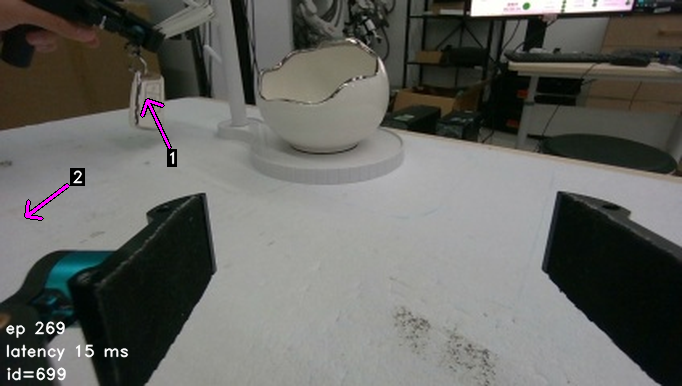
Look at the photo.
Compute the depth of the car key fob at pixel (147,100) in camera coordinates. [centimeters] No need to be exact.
37

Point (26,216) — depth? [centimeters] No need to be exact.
27

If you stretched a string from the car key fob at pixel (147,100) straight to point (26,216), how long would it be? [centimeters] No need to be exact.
16

